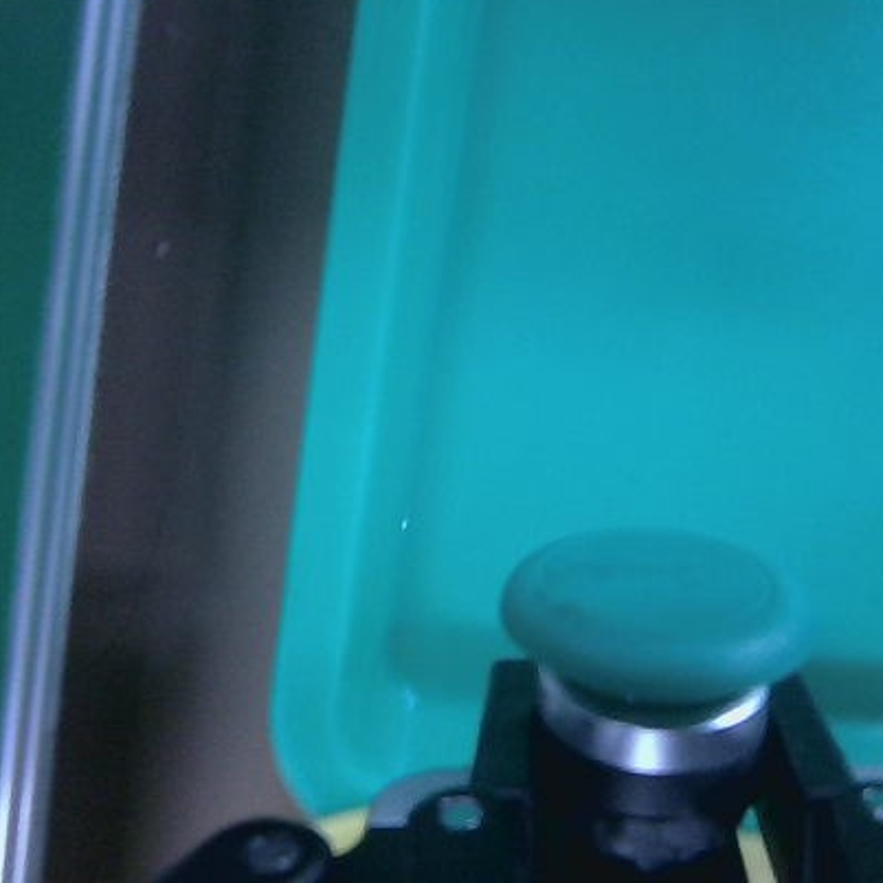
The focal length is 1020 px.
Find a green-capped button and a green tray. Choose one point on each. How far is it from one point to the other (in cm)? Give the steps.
Green-capped button: pixel (644, 618), depth: about 13.7 cm
Green tray: pixel (800, 181), depth: about 22.6 cm
Gap across the image: about 8.4 cm
Depth gap = 22.6 - 13.7 = 8.9 cm
Total distance = sqrt(gap across the image^2 + depth gap^2) = sqrt(8.4^2 + 8.9^2) = 12.2 cm
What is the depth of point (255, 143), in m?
0.205
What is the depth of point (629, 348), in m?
0.221
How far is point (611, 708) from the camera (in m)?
0.129
